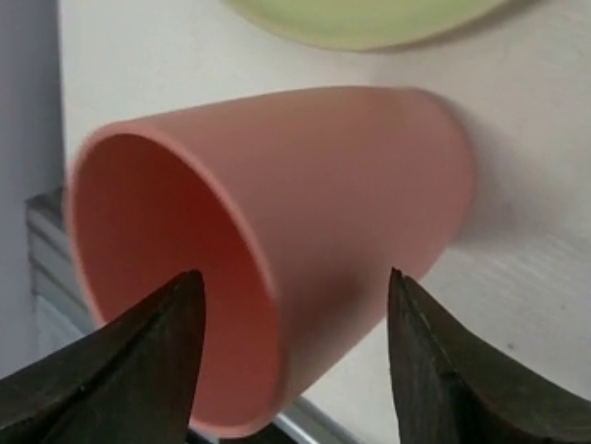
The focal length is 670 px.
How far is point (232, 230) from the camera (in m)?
0.195
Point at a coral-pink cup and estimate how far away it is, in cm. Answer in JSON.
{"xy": [291, 194], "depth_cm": 13.6}
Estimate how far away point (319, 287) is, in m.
0.136
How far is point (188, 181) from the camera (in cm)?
18.2
